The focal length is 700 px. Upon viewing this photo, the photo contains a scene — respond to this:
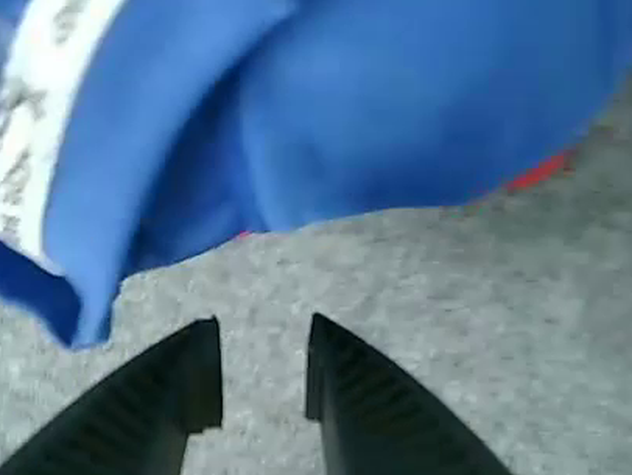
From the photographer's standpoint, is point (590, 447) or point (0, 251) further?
point (590, 447)

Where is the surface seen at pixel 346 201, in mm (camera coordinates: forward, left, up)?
(164, -7, 8)

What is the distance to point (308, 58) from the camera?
132 millimetres

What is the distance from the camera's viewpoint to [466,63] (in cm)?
13.9

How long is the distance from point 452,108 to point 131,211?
0.068m

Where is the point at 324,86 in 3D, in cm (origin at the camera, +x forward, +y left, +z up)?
(13.7, -0.2, 3.0)

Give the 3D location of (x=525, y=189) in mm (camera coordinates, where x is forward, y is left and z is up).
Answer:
(201, -58, 14)

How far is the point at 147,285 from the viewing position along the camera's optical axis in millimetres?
215

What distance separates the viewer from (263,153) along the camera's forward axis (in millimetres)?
147

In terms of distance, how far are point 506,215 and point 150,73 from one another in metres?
0.130

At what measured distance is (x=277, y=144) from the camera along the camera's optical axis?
0.477 ft

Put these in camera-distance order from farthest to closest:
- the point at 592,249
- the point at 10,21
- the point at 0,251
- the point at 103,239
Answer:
the point at 592,249 > the point at 0,251 > the point at 103,239 > the point at 10,21

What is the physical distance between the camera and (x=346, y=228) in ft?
0.676

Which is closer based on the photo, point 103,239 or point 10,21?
point 10,21

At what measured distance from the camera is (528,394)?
211 mm

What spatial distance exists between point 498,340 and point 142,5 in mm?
152

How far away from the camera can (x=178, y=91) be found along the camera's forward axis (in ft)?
0.335

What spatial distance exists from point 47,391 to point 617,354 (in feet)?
0.570

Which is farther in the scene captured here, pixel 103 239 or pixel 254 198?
pixel 254 198

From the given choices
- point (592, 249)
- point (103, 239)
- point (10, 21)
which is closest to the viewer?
point (10, 21)

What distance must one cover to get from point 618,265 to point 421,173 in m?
0.080

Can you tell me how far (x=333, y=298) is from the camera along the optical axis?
8.28 inches

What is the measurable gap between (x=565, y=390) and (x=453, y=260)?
1.93 inches
